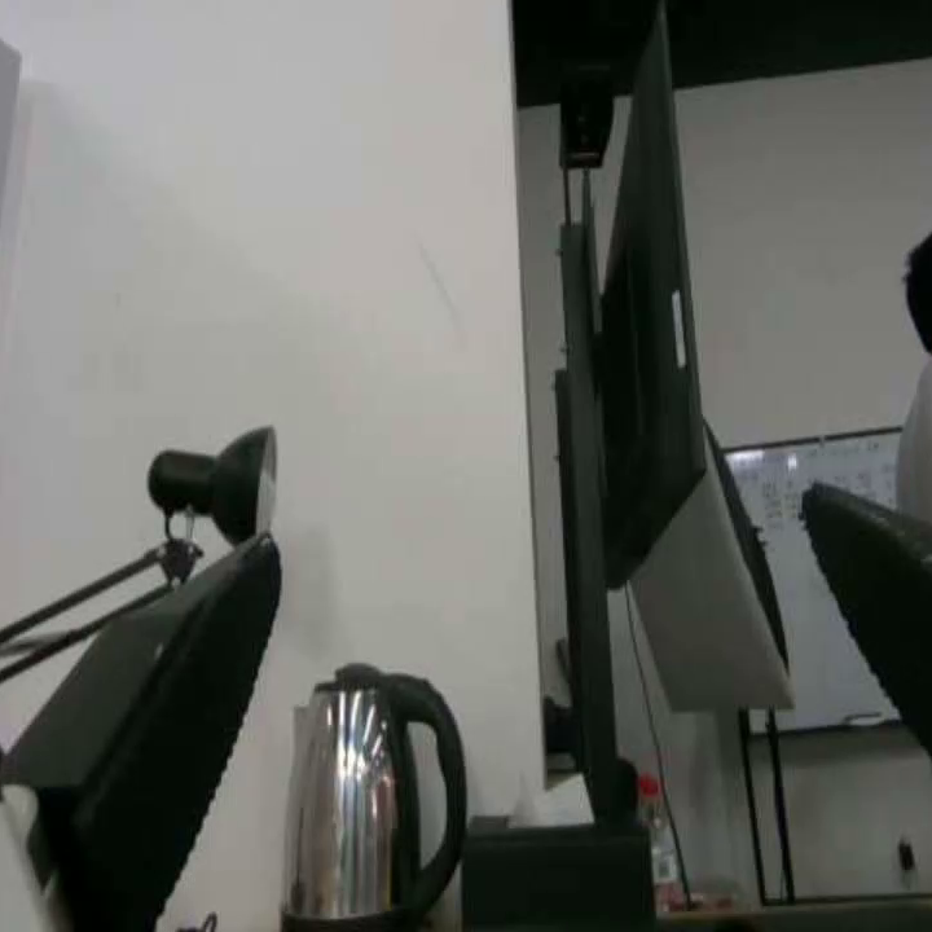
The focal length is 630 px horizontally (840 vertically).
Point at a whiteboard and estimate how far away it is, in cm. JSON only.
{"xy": [836, 690], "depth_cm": 255.2}
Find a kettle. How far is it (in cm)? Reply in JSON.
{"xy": [357, 878], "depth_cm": 67.0}
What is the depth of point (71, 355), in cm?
94.8
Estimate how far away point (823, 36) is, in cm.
280.3
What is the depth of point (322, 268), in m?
0.93
